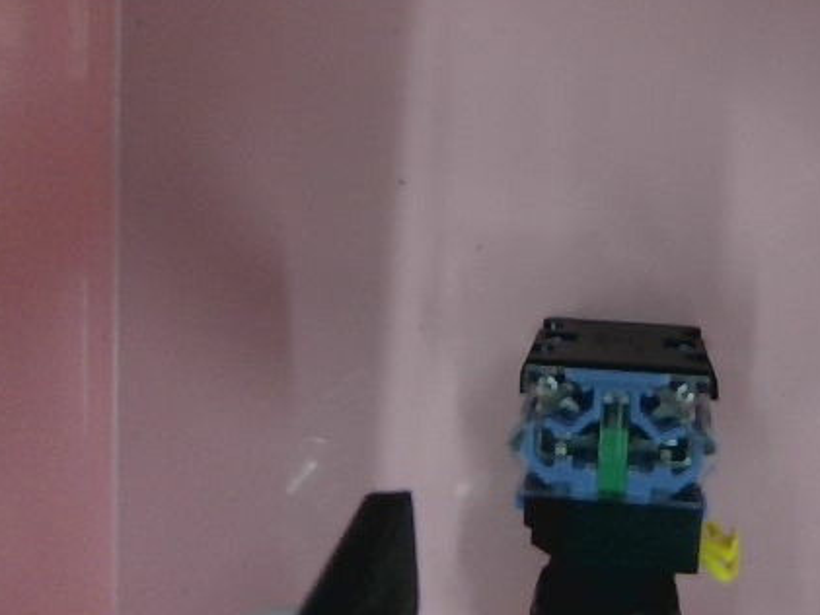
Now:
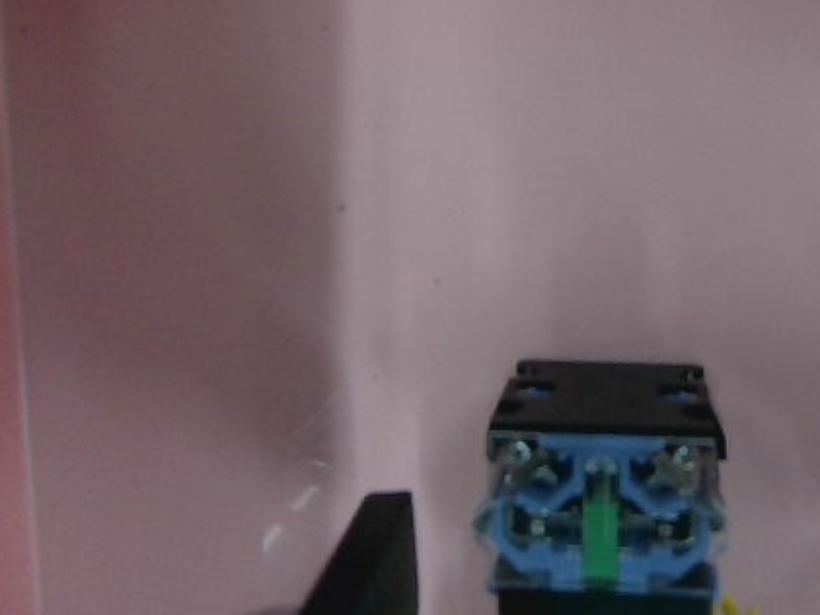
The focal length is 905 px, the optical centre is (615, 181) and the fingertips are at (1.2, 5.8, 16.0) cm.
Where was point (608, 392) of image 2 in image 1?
[623, 341]
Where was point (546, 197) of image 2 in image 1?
[577, 179]
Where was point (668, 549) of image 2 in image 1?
[668, 469]
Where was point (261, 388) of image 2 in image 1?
[320, 339]
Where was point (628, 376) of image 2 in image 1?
[638, 331]
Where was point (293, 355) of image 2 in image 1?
[350, 309]
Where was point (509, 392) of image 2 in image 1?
[539, 339]
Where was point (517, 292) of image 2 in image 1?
[547, 259]
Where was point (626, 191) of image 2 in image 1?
[644, 178]
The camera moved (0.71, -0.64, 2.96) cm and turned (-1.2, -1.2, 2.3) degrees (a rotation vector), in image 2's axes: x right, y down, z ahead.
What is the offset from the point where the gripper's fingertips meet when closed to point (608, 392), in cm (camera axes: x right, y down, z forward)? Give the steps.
In image 1: (623, 341)
Lens distortion: small
With the camera's turn undone = (623, 341) rotated by (1.2, 1.2, -2.3) degrees = (648, 321)
Disparity in y = 321 − 392 = -71 px
Pixels from centre = 321 − 181 = 140 px
Depth = (focal length × move down − pixels from centre × move ahead) ÷ disparity = (905 × (-0.64) − 140 × 2.96) ÷ (-71) = (-579.2 − 414.4) ÷ (-71) = -993.6 ÷ (-71) = 14.0 cm
Right of the camera = (x − centre x) × depth ÷ focal length = (608 − 615) × 14.0 ÷ 905 = -0.1 cm
Down from the camera = (y − centre y) × depth ÷ focal length = (392 − 181) × 14.0 ÷ 905 = 3.3 cm
From the fingertips = (right, down, depth) − fingertips = (-0.1, 3.3, 14.0) − (1.2, 5.8, 16.0) = (-1.3, -2.5, -2.0) cm
Would the fingertips close on that exact spot? no
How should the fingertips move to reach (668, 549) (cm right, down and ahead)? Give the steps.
In image 1: (668, 469)
Lens distortion: small
With the camera's turn undone = (668, 469) rotated by (1.2, 1.2, -2.3) degrees = (698, 446)
Disparity in y = 446 − 549 = -103 px
Pixels from centre = 446 − 181 = 265 px
Depth = (focal length × move down − pixels from centre × move ahead) ÷ disparity = (905 × (-0.64) − 265 × 2.96) ÷ (-103) = (-579.2 − 784.4) ÷ (-103) = -1363.6 ÷ (-103) = 13.2 cm
Right of the camera = (x − centre x) × depth ÷ focal length = (668 − 615) × 13.2 ÷ 905 = 0.8 cm
Down from the camera = (y − centre y) × depth ÷ focal length = (549 − 181) × 13.2 ÷ 905 = 5.4 cm
From the fingertips = (right, down, depth) − fingertips = (0.8, 5.4, 13.2) − (1.2, 5.8, 16.0) = (-0.4, -0.4, -2.8) cm
Would the fingertips close on that exact spot? maybe
